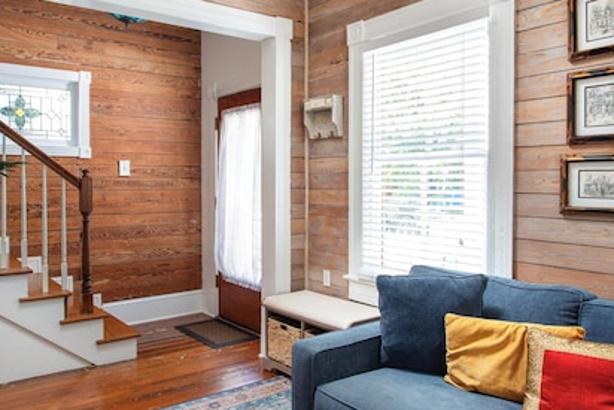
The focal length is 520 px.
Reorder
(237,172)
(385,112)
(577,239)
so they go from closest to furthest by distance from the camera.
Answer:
(577,239)
(385,112)
(237,172)

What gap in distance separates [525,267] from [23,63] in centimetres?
395

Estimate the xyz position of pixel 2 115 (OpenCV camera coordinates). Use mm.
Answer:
(-2467, -723, 4017)

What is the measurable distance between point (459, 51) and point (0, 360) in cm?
336

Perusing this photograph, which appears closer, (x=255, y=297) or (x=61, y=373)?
(x=61, y=373)

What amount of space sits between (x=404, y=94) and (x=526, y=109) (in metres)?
0.76

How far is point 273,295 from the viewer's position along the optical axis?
3.70m

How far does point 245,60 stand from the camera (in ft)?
14.9

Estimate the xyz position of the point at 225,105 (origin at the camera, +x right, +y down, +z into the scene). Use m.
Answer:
(-0.77, -0.94, 4.81)

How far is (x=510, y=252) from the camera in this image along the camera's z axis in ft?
8.77

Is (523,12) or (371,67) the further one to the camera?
(371,67)

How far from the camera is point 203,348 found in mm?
4103

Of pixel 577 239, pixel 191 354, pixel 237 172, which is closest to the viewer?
pixel 577 239

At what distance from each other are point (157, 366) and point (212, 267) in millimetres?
1589

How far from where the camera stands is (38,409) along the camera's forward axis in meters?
2.92

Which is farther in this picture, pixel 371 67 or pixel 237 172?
pixel 237 172

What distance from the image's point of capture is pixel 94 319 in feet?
11.8

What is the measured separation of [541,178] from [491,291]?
1.98ft

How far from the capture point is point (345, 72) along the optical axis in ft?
11.6

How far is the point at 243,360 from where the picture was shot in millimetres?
3834

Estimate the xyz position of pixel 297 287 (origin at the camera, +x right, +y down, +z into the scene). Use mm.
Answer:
(-79, 603, 3857)

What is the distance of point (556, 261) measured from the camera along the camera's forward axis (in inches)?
99.5

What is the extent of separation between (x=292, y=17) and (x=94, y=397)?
2.88 meters
